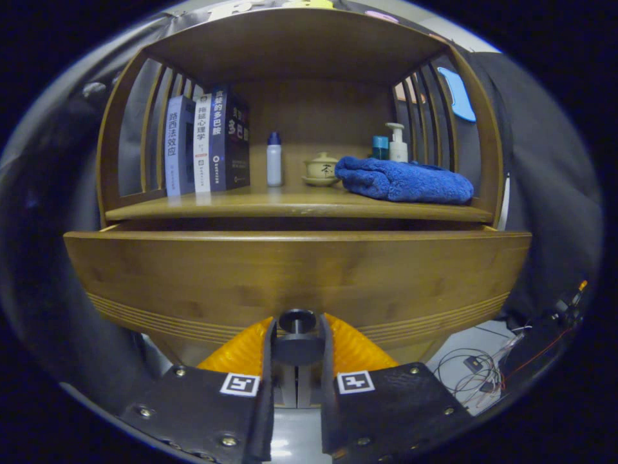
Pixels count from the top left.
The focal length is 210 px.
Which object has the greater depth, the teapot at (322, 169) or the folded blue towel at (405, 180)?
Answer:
The teapot is deeper.
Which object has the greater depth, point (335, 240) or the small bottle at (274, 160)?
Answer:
The small bottle at (274, 160) is deeper.
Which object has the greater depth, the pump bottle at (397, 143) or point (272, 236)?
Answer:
The pump bottle at (397, 143) is deeper.
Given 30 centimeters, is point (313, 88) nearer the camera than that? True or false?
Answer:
False.
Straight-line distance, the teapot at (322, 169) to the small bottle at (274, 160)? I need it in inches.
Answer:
Looks like 4.0 inches.
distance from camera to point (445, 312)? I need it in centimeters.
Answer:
Around 15.6 centimeters.
